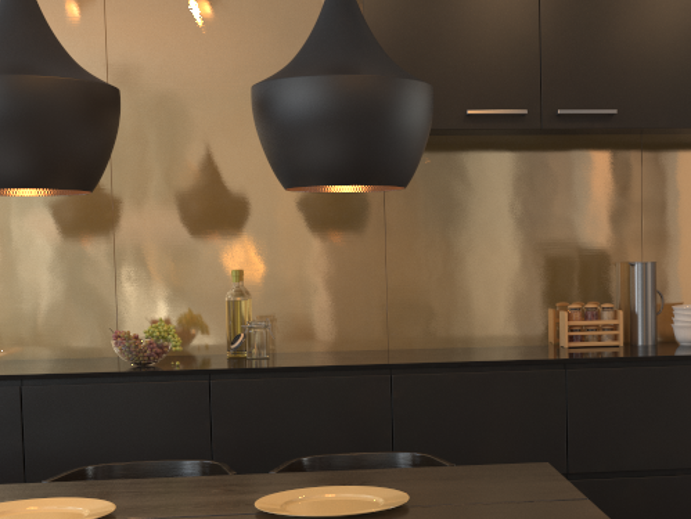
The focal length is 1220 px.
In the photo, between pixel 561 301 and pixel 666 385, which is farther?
pixel 561 301

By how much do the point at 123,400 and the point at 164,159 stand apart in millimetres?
1129

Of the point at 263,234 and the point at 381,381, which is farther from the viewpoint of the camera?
the point at 263,234

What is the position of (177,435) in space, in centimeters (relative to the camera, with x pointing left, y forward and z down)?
(58, 431, 61)

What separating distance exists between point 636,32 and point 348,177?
227 centimetres

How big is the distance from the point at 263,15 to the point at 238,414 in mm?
1665

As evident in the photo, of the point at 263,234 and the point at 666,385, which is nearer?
the point at 666,385

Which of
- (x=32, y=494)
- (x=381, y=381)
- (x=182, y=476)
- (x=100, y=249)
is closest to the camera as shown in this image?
(x=32, y=494)

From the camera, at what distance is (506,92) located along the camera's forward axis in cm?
456

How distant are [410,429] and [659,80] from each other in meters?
1.61

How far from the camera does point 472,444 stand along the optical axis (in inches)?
170

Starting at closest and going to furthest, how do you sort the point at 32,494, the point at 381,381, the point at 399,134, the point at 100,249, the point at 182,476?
the point at 399,134, the point at 32,494, the point at 182,476, the point at 381,381, the point at 100,249

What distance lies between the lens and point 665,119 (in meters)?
4.56

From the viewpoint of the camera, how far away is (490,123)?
455cm

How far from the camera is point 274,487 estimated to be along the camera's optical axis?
311 cm

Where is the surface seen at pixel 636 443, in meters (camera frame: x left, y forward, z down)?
(-1.05, 4.32, 0.67)

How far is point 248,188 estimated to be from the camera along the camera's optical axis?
502 cm

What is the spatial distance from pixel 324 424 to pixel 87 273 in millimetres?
1277

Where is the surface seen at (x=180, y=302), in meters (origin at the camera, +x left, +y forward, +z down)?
(0.65, 5.01, 0.18)

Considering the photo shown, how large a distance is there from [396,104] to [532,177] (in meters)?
2.46

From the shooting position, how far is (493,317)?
16.5ft

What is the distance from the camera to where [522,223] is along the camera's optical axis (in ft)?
16.5

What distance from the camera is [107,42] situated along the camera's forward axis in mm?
5011
